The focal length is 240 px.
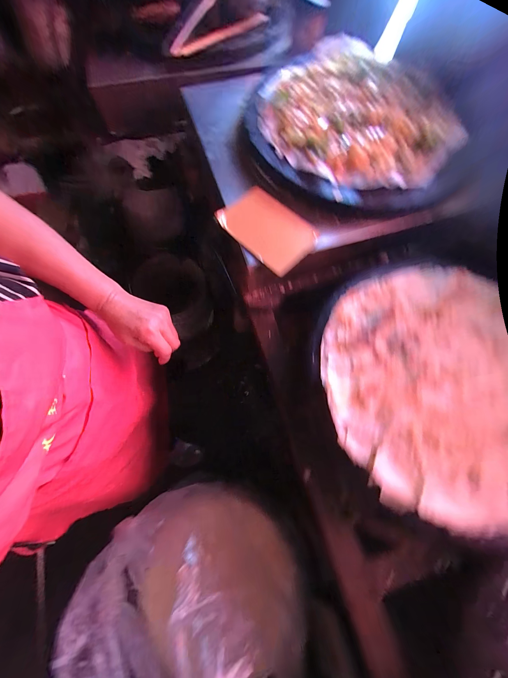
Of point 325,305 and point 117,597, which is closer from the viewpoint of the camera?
point 325,305

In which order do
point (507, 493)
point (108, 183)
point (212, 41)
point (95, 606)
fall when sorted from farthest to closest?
point (108, 183)
point (212, 41)
point (95, 606)
point (507, 493)

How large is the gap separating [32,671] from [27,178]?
172.5cm

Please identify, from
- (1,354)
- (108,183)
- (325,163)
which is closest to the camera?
(1,354)

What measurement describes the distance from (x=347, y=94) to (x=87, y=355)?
0.63m

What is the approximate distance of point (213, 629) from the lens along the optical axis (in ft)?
1.05

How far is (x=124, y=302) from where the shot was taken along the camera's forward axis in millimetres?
369

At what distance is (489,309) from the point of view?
346mm

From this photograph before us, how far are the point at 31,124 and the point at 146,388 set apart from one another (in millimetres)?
1063

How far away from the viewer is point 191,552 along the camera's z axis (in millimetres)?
383

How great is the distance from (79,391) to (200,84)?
640mm

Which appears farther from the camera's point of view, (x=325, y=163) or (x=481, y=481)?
(x=325, y=163)

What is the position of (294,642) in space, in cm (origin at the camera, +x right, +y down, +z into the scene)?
(7.3, 55.5, 44.8)

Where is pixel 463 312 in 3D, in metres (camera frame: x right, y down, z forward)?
(0.296, -0.037, 0.345)

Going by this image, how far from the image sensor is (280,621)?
435 mm

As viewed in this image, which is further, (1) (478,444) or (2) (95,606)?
(2) (95,606)

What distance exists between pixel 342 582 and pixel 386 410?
0.24 metres

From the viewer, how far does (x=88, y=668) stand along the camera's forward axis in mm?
443

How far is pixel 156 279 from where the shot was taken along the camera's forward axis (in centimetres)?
111.4

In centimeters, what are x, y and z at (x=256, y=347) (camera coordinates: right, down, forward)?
(1.1, 4.2, 115.0)

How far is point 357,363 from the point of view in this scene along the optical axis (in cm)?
32.4

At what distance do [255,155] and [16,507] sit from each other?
1.723 feet

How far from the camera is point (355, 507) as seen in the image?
0.34 m
